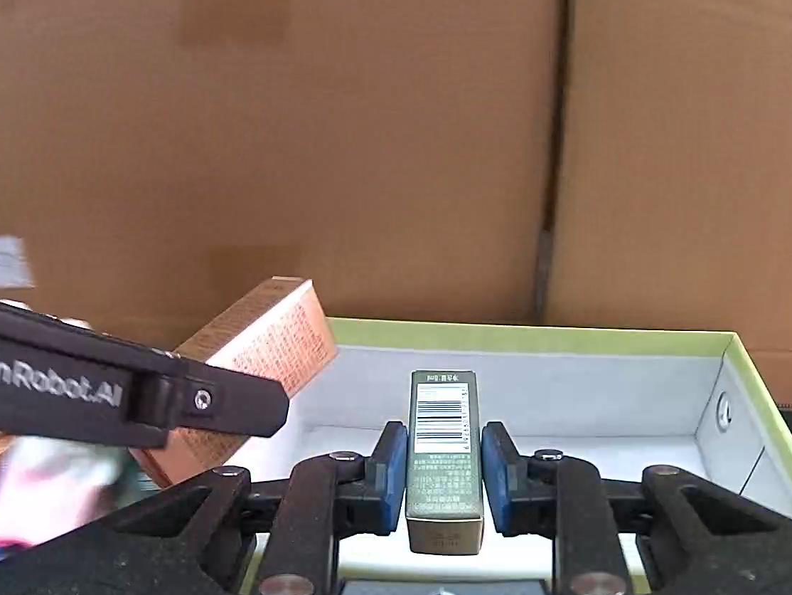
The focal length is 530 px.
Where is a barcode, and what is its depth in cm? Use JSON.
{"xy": [441, 428], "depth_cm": 12.7}
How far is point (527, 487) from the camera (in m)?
0.094
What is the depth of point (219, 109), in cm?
26.0
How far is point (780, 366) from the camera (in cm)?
32.8
